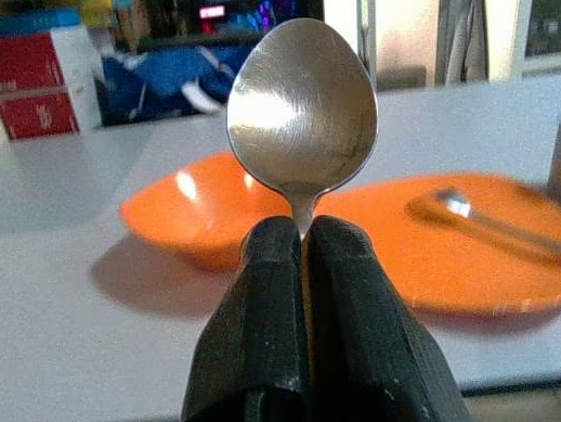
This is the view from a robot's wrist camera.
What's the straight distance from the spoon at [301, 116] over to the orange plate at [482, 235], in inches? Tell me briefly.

From the spoon at [301, 116] to the orange plate at [482, 235] it is 12.4 inches.

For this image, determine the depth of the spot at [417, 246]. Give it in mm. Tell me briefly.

Along the camera's viewing axis, the spot at [417, 246] is 391 millimeters out.

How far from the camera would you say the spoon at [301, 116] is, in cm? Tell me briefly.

Along the camera's viewing axis, the spoon at [301, 116] is 13.1 centimeters out.

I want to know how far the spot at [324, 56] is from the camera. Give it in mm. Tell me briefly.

The spot at [324, 56] is at a depth of 134 millimeters.

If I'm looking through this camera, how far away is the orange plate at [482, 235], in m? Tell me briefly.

Looking through the camera, the orange plate at [482, 235] is about 0.390 meters away.

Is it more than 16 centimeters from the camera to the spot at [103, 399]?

Yes

